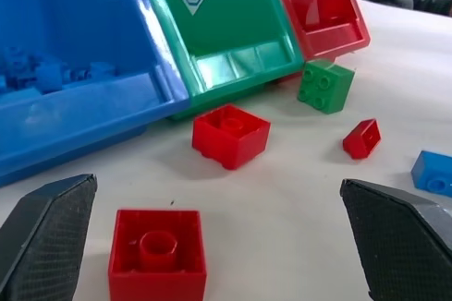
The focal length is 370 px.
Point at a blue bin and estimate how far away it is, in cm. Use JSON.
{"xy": [87, 110], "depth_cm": 17.9}
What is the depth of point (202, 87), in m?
0.22
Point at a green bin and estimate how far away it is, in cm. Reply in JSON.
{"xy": [238, 54], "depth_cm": 25.0}
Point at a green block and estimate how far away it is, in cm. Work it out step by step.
Location: (325, 84)
Opposite edges: (317, 108), (332, 62)
Size in the image = √((332 - 317)² + (108 - 62)²) = 48 px
True size ≈ 3.7 cm
Depth = focal length × true size / size in the image = 370 × 3.7 / 48 = 28.5 cm
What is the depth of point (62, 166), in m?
0.20
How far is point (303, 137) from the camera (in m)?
0.25
